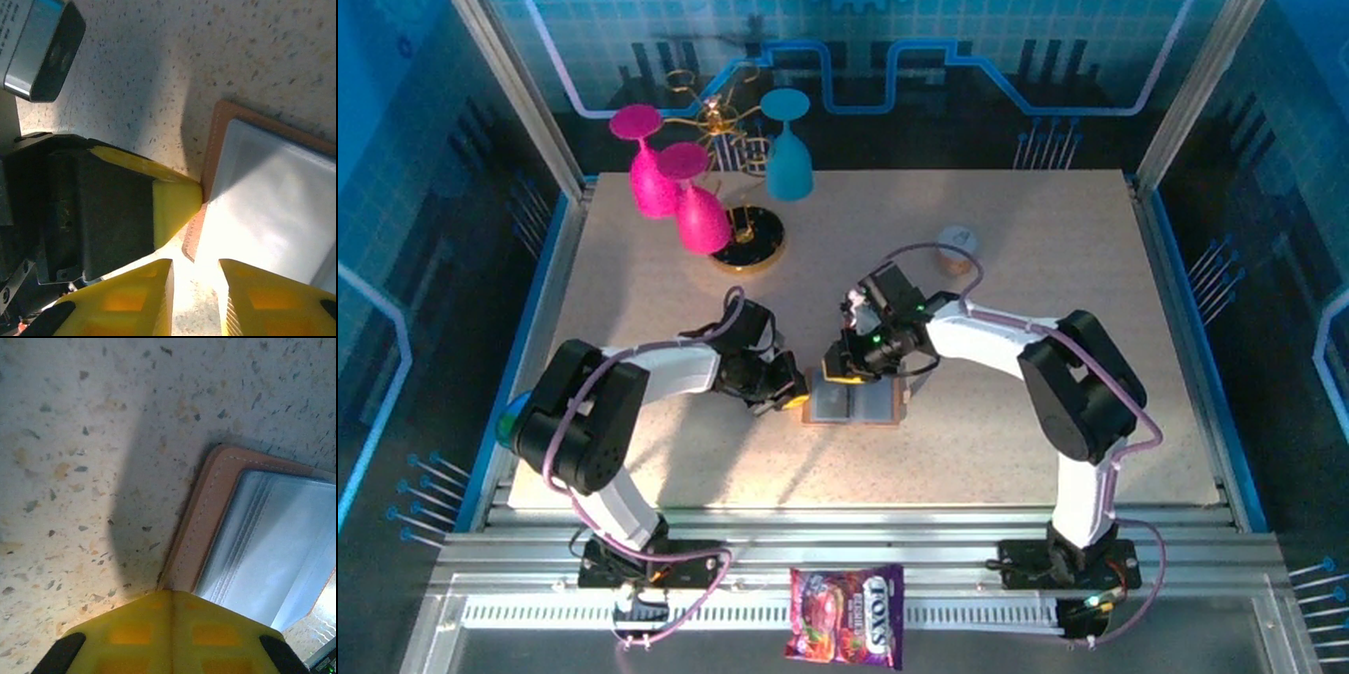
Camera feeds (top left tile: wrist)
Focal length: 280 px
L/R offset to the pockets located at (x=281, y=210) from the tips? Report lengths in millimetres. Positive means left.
-36
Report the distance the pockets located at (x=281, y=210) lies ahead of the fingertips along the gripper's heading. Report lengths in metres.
0.027
